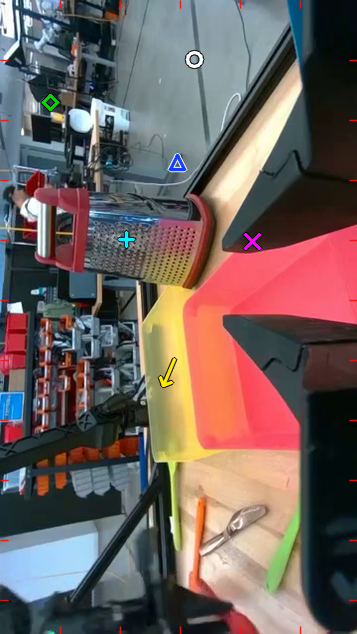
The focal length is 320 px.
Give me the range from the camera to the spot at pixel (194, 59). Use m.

2.69 m

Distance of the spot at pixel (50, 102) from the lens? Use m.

4.93 m

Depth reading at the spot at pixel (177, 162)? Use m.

3.04 m

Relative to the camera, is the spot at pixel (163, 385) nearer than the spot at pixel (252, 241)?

Nope

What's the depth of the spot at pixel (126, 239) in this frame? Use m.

0.48 m

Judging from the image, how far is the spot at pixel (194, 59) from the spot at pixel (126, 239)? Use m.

3.02 m

